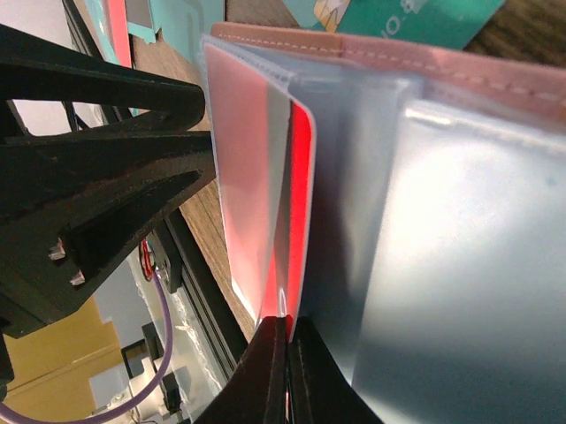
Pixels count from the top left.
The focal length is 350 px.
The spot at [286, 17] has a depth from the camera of 3 inches.
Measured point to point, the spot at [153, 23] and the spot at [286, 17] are 4 inches apart.
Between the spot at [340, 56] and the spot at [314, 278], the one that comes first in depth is the spot at [340, 56].
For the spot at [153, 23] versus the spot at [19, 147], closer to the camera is the spot at [19, 147].
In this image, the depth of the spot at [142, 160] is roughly 4 inches.
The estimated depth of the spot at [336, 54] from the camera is 3 inches.
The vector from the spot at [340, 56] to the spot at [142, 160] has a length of 2 inches.
